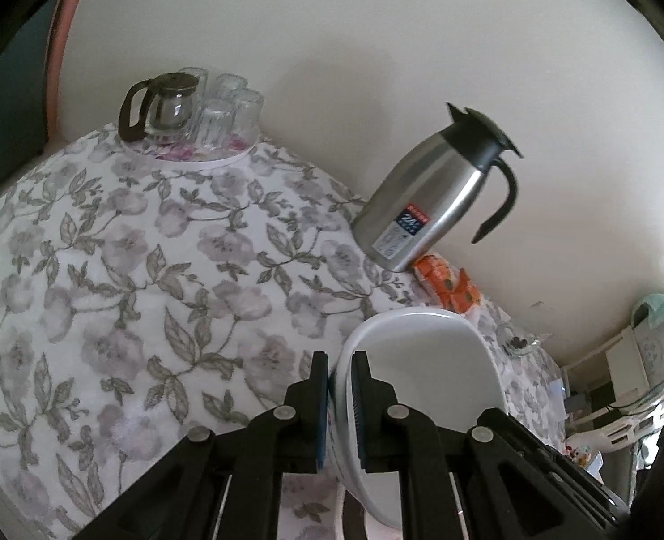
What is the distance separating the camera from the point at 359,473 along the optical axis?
0.265 feet

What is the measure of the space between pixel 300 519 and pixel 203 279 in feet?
0.878

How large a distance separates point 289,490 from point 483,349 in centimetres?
20.9

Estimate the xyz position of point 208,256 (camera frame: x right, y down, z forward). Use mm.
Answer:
(-144, -17, 298)

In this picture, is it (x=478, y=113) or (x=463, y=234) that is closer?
(x=478, y=113)

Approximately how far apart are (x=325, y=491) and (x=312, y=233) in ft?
1.099

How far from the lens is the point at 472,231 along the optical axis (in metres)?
0.519

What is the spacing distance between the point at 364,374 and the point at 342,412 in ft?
0.058

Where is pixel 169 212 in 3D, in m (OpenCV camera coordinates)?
(-0.209, -0.078, 0.306)

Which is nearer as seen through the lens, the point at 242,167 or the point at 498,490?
the point at 498,490

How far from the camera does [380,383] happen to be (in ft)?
0.304

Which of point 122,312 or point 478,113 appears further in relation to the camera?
point 478,113

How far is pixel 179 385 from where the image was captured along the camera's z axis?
0.675 feet

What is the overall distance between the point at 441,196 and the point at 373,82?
0.842ft

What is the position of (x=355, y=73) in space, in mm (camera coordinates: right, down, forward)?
(41, -354, 401)

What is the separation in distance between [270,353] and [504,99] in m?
0.535

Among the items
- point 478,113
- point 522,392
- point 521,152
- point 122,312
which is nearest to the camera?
point 122,312

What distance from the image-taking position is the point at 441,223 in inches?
14.24

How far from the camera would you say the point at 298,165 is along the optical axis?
0.497 m

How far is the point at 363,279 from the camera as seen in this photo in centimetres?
39.7

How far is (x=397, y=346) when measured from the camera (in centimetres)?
15.1

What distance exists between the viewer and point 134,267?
0.799 ft

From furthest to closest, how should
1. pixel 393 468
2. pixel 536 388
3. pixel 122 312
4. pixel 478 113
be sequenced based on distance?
pixel 536 388 > pixel 478 113 > pixel 122 312 > pixel 393 468
